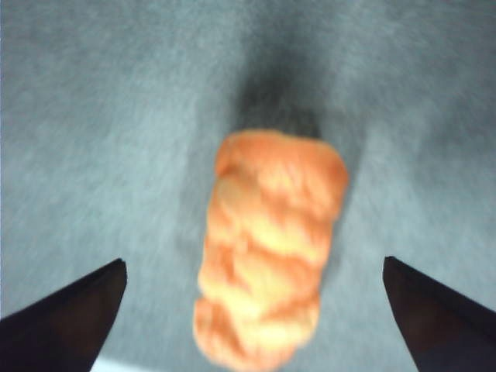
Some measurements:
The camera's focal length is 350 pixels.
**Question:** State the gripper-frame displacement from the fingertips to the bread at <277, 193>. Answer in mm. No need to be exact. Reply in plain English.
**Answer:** To bring the fingertips to the bread at <277, 193>, the gripper must move 8 mm right, 19 mm up and 23 mm forward.

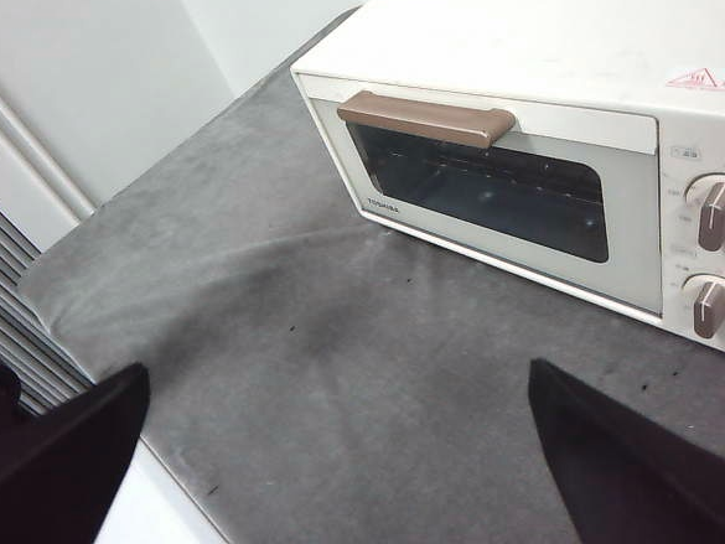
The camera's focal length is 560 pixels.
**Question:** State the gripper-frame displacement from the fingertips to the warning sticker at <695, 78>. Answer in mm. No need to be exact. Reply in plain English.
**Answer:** To bring the fingertips to the warning sticker at <695, 78>, the gripper must move 172 mm right, 49 mm up and 177 mm forward.

